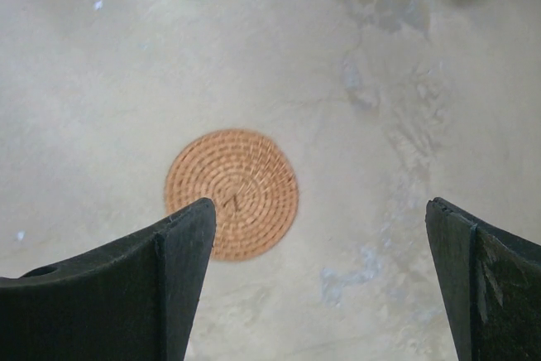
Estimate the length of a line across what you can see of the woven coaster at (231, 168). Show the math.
Real size ~ 10.0 cm
Edge pixels: (188, 145), (281, 237)
Apparent size = sqrt((281 - 188)**2 + (237 - 145)**2) = 131 px
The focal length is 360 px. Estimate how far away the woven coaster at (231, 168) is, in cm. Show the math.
Depth = focal length * real size / apparent size = 360 * 10.0 / 131 = 27.5 cm
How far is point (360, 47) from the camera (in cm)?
28.7
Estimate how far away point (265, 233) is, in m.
0.28
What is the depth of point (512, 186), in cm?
33.6
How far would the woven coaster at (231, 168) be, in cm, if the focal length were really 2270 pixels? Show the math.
Depth = focal length * real size / apparent size = 2270 * 10.0 / 131 = 173.3 cm
